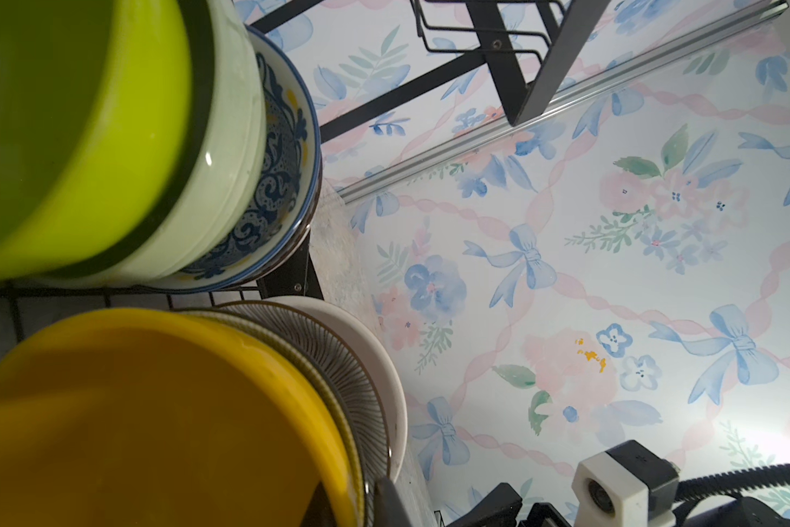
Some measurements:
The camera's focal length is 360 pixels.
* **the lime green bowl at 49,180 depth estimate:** 7 centimeters.
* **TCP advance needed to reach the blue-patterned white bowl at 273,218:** 9 centimeters.
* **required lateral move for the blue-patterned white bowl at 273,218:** Left.
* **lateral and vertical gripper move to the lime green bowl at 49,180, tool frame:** Left: 6 centimeters, then up: 7 centimeters.
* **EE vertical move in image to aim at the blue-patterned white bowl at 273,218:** Up.
